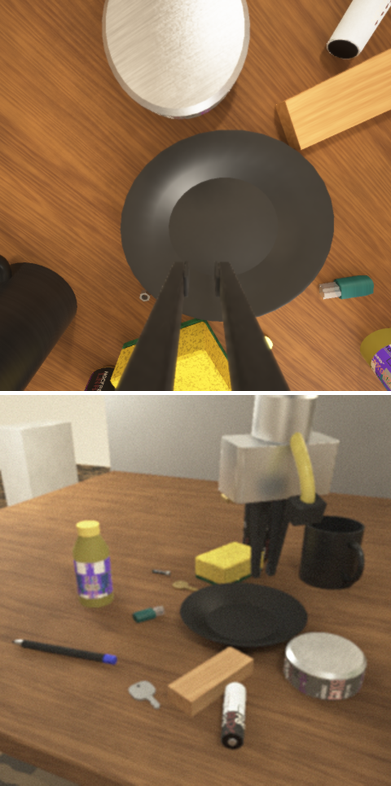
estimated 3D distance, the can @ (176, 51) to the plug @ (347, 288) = 23.4 cm.
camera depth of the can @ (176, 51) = 11.5 cm.
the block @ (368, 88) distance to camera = 13.2 cm.
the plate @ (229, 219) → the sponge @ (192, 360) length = 13.0 cm.
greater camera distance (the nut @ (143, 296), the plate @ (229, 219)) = The nut.
